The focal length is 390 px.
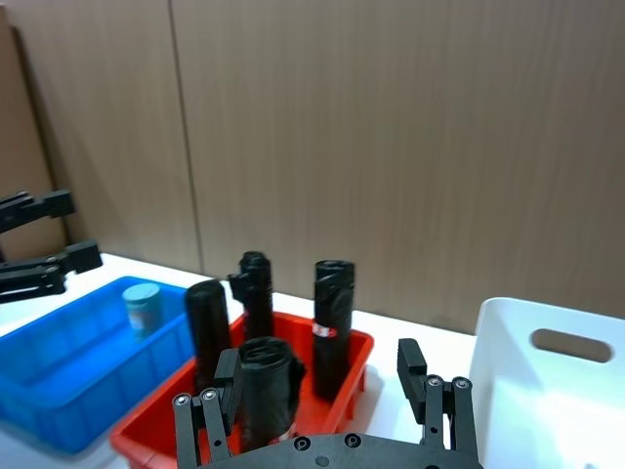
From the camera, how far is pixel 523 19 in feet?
1.42

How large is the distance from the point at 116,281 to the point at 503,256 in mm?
573

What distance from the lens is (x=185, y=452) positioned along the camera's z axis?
114 mm

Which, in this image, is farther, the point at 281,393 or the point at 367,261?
the point at 367,261

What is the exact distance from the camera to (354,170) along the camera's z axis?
575mm

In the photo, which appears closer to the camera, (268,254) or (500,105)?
(500,105)

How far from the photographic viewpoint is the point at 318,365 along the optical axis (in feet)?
1.45

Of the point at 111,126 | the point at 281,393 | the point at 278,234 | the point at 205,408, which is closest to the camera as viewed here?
the point at 205,408

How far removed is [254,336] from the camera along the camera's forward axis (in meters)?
0.48

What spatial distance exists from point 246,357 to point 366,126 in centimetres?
37.9

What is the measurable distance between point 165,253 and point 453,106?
0.61 m

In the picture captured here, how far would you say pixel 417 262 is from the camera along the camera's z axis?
22.90 inches

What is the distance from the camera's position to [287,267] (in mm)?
686

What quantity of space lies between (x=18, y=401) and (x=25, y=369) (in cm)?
12.8

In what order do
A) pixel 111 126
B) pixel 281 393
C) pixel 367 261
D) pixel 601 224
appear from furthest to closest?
pixel 111 126 → pixel 367 261 → pixel 601 224 → pixel 281 393

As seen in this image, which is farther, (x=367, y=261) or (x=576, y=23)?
(x=367, y=261)

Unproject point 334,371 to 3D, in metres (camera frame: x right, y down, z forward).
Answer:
(0.027, 0.156, 0.438)

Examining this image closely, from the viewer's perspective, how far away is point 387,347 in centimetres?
55.8

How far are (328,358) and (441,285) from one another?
0.778 feet

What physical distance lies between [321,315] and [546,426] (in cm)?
27.6

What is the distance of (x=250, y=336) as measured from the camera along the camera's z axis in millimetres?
480

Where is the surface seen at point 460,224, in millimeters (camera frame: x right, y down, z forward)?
(209, -15, 537)

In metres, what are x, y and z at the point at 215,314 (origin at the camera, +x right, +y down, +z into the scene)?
(-0.093, 0.077, 0.373)
